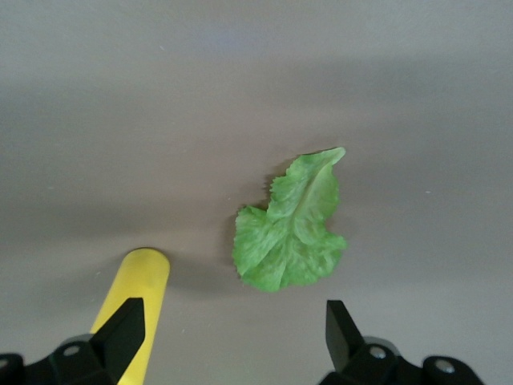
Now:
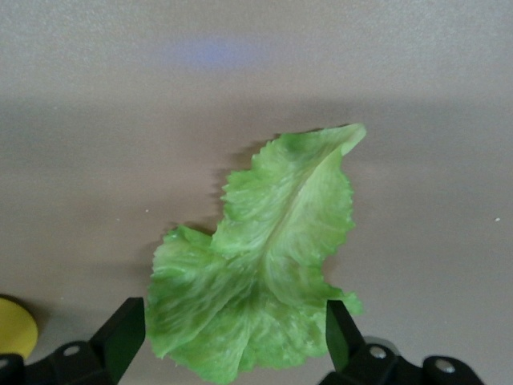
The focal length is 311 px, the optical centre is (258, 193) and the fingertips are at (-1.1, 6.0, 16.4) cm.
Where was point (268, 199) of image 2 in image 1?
[294, 189]
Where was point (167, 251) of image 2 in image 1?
[242, 219]
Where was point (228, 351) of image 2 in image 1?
[275, 272]
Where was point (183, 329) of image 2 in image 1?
[252, 260]
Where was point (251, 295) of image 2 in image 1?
[286, 241]
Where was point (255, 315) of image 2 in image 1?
[289, 252]
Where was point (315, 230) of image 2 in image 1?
[320, 204]
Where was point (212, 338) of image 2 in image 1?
[265, 266]
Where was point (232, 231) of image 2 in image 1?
[276, 207]
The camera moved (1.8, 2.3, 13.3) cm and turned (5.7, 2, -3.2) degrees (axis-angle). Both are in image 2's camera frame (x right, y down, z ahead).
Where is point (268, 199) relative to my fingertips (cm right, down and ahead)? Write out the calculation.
In image 1: (294, 189)
Lens distortion: small
Corrected for the turn = (294, 189) rotated by (-5.7, -2, 3.2) degrees = (282, 222)
Disparity in y = 222 - 199 = 23 px
Pixels from centre = 222 - 193 = 29 px
Depth = (focal length * move down - pixels from centre * move ahead) / disparity = (311 * 2.3 - 29 * 13.3) / 23 = (715.3 - 385.7) / 23 = 329.6 / 23 = 14.3 cm
Right of the camera = (x - centre x) * depth / focal length = (268 - 258) * 14.3 / 311 = 0.5 cm
Down from the camera = (y - centre y) * depth / focal length = (199 - 193) * 14.3 / 311 = 0.3 cm
From the fingertips = (right, down, depth) - fingertips = (0.5, 0.3, 14.3) - (-1.1, 6.0, 16.4) = (1.6, -5.7, -2.1) cm
Between the fingers? no
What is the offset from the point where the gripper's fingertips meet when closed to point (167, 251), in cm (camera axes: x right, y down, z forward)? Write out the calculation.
In image 1: (242, 219)
Lens distortion: small
Corrected for the turn = (242, 219) rotated by (-5.7, -2, 3.2) degrees = (228, 249)
Disparity in x = 228 - 167 = 61 px
Pixels from centre = 228 - 258 = -30 px
Depth = (focal length * move right - pixels from centre * move ahead) / disparity = (311 * 1.8 - (-30) * 13.3) / 61 = (559.8 - (-399)) / 61 = 958.8 / 61 = 15.7 cm
Right of the camera = (x - centre x) * depth / focal length = (167 - 258) * 15.7 / 311 = -4.6 cm
Down from the camera = (y - centre y) * depth / focal length = (251 - 193) * 15.7 / 311 = 2.9 cm
From the fingertips = (right, down, depth) - fingertips = (-4.6, 2.9, 15.7) - (-1.1, 6.0, 16.4) = (-3.5, -3.1, -0.7) cm
Between the fingers? no
